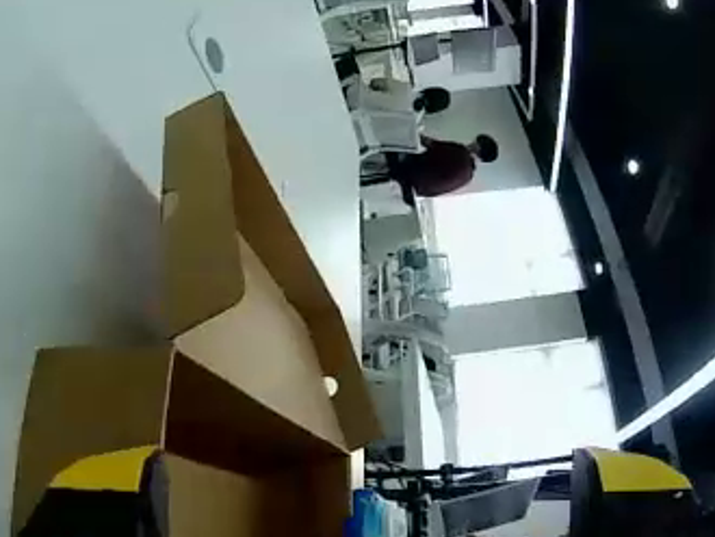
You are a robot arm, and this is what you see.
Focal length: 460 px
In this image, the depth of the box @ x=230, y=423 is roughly 28.3 centimetres.
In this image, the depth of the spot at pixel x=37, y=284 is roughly 20.1 centimetres.
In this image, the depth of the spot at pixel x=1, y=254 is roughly 17.7 centimetres.
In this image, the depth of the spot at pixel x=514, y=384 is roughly 464.7 centimetres.
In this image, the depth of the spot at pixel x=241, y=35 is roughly 50.2 centimetres.
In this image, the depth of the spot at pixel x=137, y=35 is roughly 29.6 centimetres.
